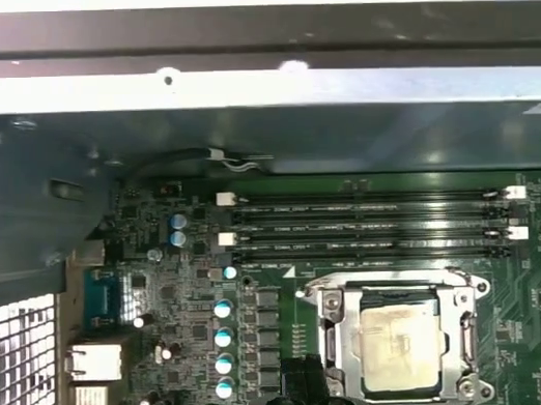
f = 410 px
Between the case wall @ <259, 96> and the cpu @ <398, 345>, the one more in the foreground is the case wall.
Comparing how far the point at <256, 139> and the point at <407, 250> are from the camera, the farther is the point at <407, 250>.
The cover @ <333, 341> sits 21.2 cm from the camera.
